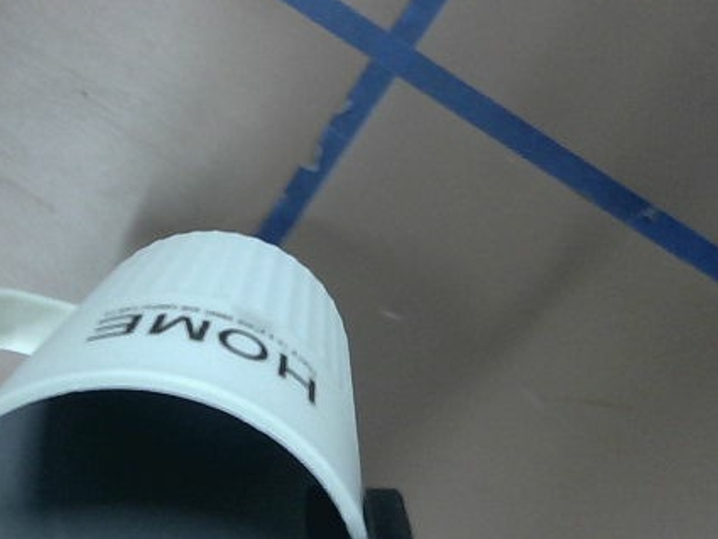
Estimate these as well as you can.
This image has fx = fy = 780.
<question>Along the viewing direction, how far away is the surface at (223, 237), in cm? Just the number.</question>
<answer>20.8</answer>
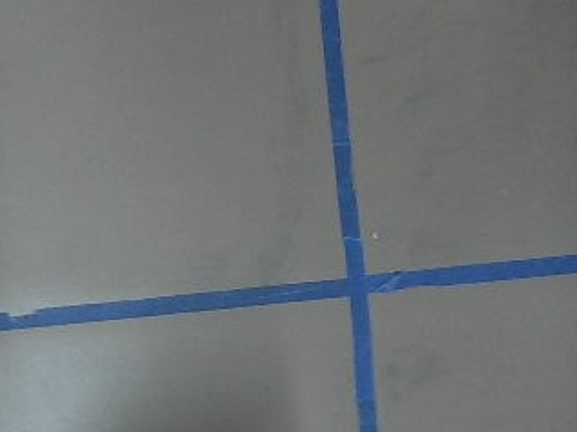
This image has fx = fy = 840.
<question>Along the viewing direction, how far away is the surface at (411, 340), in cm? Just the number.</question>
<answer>46.1</answer>
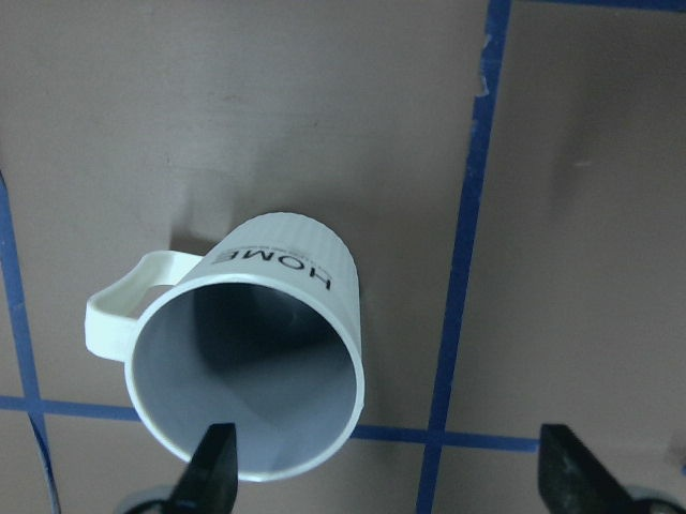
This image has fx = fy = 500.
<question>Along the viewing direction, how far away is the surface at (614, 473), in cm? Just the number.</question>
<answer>29.8</answer>
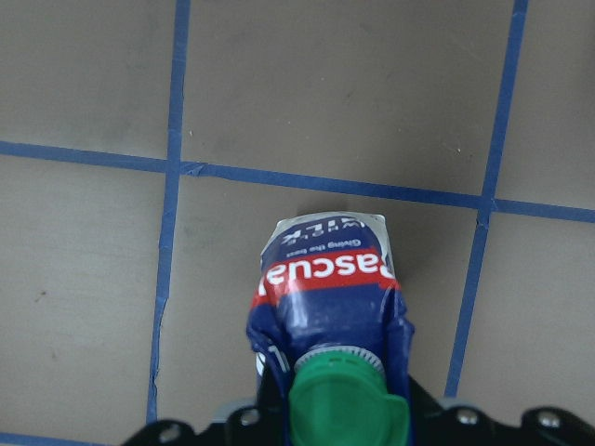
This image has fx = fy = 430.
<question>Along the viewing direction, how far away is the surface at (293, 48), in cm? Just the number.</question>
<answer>31.1</answer>
